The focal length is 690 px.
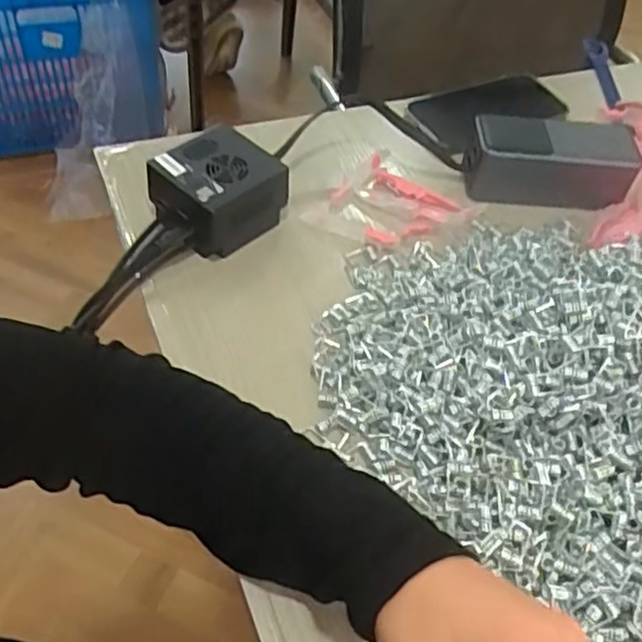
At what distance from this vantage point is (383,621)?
26.3cm

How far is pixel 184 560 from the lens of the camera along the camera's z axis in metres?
1.048

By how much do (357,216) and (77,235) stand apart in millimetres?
1052

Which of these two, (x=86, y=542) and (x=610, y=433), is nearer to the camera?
(x=610, y=433)

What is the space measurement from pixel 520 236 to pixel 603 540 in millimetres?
240

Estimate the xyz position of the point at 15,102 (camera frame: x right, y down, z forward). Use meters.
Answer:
(-0.639, -0.455, 1.448)

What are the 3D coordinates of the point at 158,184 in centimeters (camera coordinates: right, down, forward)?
(-11.6, -9.7, 49.2)

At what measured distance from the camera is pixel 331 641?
34.2 centimetres

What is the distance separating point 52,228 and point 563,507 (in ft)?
4.288

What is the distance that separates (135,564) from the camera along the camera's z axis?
104.5cm

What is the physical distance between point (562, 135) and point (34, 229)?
1.190m

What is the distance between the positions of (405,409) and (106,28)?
48.63 inches

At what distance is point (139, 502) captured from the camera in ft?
1.198

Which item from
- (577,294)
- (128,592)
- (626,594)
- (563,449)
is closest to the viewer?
(626,594)

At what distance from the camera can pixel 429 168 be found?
0.584 metres

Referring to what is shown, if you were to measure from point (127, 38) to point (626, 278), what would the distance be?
127.0 centimetres

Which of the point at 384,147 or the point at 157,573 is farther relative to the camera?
the point at 157,573

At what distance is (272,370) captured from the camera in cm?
44.9

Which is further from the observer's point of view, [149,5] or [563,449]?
[149,5]

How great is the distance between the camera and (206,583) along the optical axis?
103.7 centimetres

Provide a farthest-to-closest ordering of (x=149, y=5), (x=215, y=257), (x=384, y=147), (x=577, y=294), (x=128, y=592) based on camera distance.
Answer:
(x=149, y=5)
(x=128, y=592)
(x=384, y=147)
(x=215, y=257)
(x=577, y=294)

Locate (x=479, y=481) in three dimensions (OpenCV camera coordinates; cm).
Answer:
(9.1, 9.2, 39.3)

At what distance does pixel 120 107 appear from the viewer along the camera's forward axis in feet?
5.016
